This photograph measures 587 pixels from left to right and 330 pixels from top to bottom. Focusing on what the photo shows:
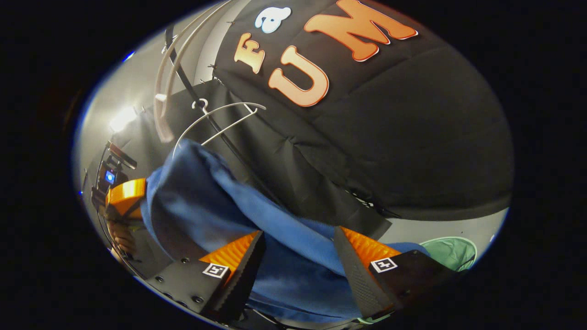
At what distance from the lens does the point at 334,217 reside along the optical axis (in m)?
0.955

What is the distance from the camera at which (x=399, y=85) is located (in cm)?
32.0

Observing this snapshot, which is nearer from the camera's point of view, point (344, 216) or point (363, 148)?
point (363, 148)

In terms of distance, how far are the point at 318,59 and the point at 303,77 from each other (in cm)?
12.5

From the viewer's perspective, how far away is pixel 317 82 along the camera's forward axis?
0.516 m

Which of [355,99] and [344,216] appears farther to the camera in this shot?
[344,216]

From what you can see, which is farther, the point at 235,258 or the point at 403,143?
the point at 403,143

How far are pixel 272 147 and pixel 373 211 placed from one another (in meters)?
0.954

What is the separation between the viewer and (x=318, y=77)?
49.5 cm

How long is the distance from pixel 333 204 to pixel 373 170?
39.8 cm

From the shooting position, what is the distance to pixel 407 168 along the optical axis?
545 millimetres

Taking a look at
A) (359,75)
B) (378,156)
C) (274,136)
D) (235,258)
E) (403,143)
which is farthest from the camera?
(274,136)

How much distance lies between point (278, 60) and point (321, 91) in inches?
11.40

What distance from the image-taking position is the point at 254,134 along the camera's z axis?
2.862ft

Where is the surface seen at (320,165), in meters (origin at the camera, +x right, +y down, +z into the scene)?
(0.163, -0.024, 0.917)

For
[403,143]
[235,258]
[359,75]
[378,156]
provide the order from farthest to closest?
[378,156]
[403,143]
[359,75]
[235,258]

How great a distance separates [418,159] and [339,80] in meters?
0.495

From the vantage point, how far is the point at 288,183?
0.923 m

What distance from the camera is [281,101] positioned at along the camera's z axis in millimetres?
727

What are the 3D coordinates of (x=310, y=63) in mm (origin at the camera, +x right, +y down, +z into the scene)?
(67, -493, 457)

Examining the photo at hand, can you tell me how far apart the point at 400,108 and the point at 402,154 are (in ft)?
0.776

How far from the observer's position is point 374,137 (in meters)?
0.565

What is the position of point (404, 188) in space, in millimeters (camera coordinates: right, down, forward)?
(602, 121, 634)
